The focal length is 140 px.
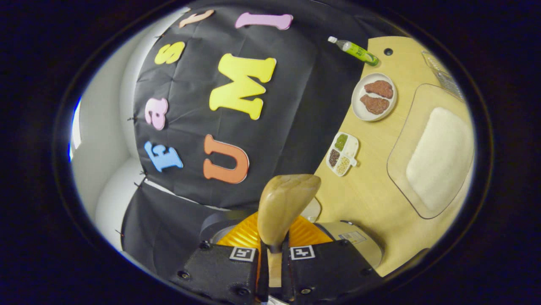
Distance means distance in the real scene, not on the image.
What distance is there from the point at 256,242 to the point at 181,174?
914 millimetres

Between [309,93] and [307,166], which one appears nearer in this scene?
[309,93]

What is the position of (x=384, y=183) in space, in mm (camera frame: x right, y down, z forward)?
(306, 84, 264)

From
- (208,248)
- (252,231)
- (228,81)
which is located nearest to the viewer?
(208,248)

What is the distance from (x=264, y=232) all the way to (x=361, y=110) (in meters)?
0.53

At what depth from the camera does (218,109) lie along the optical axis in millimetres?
604

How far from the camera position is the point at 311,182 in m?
0.08

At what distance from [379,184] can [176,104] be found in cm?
96.9

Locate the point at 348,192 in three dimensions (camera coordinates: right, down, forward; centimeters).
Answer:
(27.4, 14.9, 41.1)

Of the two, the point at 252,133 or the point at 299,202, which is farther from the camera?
the point at 252,133

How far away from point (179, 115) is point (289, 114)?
59.6cm

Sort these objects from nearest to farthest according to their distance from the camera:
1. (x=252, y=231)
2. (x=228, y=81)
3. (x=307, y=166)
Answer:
(x=252, y=231), (x=228, y=81), (x=307, y=166)

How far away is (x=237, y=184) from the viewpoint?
2.526ft

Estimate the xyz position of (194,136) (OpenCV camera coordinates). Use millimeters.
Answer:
(-421, -122, 664)

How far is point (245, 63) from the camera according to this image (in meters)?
0.48

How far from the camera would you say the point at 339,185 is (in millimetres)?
473

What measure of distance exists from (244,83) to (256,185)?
0.62 m

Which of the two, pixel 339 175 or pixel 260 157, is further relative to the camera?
pixel 260 157

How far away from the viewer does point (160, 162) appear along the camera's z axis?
73.5 cm

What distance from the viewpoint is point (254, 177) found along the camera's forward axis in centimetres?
74.2

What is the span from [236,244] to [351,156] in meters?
0.48

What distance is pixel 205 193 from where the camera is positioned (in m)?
0.80

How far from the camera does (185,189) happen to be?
0.80 meters
